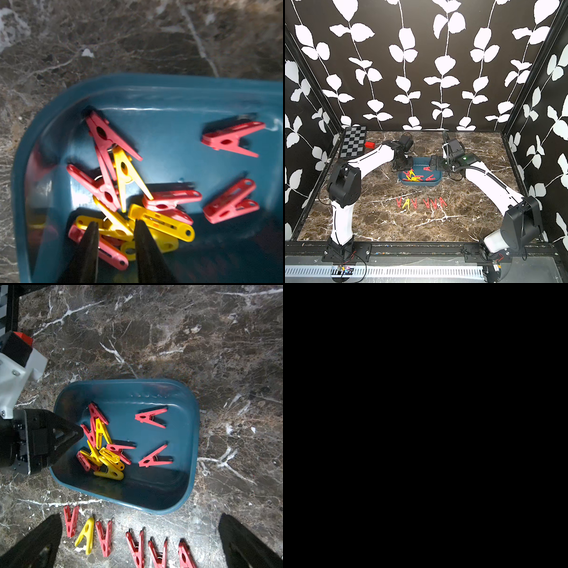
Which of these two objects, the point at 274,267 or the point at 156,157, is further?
the point at 274,267

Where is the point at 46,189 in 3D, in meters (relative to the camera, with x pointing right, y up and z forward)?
(-0.069, -0.033, 0.107)

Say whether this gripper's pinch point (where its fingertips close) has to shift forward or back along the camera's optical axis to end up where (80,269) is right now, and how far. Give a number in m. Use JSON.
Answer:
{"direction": "back", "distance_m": 0.036}

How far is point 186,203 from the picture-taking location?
0.17 meters

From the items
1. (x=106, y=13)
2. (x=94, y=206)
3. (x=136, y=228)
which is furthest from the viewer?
(x=94, y=206)

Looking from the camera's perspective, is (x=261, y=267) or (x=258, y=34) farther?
(x=261, y=267)

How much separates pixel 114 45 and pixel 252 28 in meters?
0.12

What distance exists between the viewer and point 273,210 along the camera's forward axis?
0.661 ft

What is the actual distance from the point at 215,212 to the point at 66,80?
0.589 ft

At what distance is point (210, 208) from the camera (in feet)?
0.59

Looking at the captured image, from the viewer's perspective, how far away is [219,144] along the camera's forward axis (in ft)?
0.50

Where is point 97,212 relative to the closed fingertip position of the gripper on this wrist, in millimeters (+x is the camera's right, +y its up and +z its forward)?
(-25, -15, 52)

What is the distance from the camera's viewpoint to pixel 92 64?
117mm

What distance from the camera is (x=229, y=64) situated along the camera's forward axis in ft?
0.50

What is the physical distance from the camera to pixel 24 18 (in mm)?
95

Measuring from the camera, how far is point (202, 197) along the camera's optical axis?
178 mm

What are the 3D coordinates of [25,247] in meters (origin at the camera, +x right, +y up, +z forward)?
(-0.057, -0.049, 0.071)

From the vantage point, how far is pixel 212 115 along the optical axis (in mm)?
155

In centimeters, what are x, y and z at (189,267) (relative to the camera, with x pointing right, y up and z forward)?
(4.4, -11.3, 16.5)

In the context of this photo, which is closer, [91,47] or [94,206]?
[91,47]

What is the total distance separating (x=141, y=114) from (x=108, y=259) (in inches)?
4.71

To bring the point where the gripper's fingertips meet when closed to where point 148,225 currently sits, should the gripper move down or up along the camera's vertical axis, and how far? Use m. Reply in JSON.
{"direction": "down", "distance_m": 0.021}

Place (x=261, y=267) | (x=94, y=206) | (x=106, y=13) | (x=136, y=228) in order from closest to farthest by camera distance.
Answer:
(x=136, y=228), (x=106, y=13), (x=94, y=206), (x=261, y=267)

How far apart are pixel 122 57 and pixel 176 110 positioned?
0.201 ft

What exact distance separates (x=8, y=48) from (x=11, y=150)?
7.1 centimetres

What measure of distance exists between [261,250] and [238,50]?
0.612 feet

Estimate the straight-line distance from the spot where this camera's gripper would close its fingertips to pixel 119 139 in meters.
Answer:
0.06
